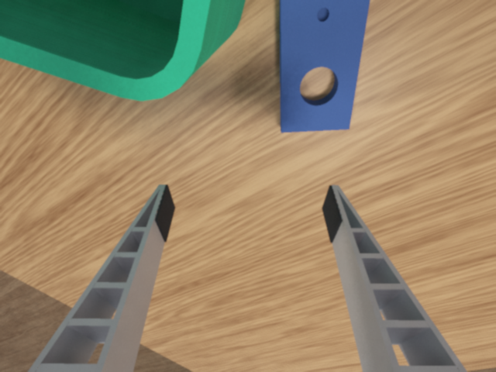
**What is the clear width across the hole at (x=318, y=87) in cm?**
2.4

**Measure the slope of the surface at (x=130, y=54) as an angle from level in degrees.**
90

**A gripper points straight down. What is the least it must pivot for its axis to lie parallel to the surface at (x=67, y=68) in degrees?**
90

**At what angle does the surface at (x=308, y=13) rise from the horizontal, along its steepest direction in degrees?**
0

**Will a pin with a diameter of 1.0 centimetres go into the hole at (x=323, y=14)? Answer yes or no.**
No

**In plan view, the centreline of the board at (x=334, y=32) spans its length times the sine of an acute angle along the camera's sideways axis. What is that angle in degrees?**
10

